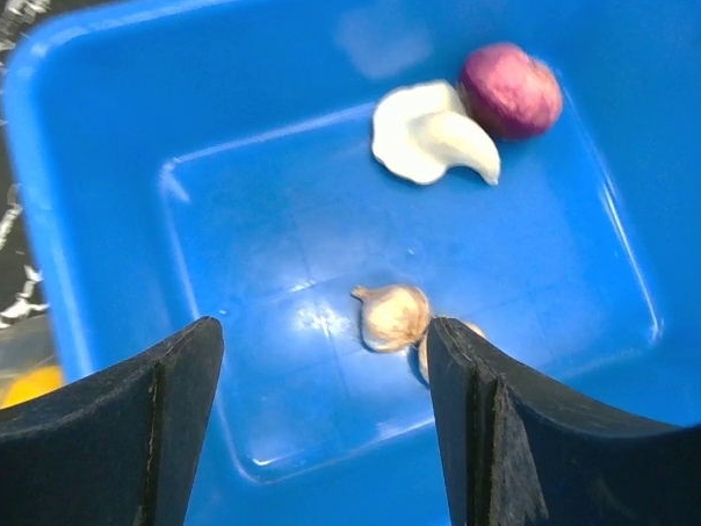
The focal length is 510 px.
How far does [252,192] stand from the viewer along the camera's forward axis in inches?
14.48

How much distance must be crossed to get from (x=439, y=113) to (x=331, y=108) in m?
0.080

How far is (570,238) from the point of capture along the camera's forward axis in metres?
0.375

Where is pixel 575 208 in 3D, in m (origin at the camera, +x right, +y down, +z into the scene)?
(0.170, -0.041, 0.379)

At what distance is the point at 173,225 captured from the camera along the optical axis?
0.360 metres

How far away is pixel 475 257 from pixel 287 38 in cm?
19.5

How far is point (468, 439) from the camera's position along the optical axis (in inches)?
4.03

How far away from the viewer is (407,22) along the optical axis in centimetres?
31.8

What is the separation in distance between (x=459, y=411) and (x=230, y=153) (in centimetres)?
30.6

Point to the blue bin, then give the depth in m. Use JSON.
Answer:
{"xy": [671, 204], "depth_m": 0.337}

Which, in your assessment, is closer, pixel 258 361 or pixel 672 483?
pixel 672 483

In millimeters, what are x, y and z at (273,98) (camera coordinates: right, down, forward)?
(-53, -112, 344)

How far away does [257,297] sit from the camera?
1.165 ft

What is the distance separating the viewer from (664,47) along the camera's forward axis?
0.310 meters

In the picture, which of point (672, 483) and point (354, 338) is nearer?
point (672, 483)

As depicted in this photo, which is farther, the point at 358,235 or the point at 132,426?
the point at 358,235

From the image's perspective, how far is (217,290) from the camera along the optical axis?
0.355 metres

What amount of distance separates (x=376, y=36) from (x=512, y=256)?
0.180 meters
